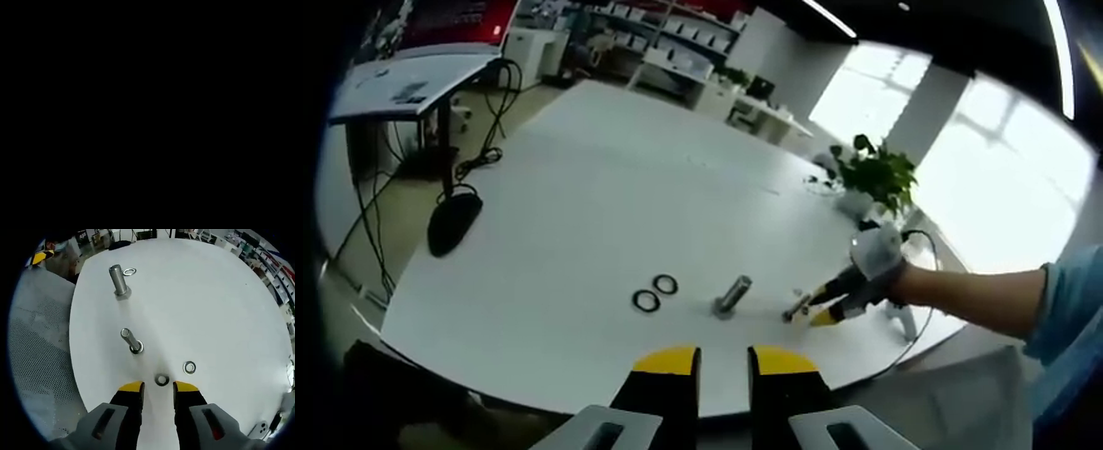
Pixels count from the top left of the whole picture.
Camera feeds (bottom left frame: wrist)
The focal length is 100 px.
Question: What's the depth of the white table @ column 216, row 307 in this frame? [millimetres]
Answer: 166 mm

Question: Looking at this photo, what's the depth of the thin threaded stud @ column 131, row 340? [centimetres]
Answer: 9.4 cm

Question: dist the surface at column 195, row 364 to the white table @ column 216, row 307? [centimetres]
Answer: 13.0 cm

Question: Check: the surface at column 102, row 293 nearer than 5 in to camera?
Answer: no

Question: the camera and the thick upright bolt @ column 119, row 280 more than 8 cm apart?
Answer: yes

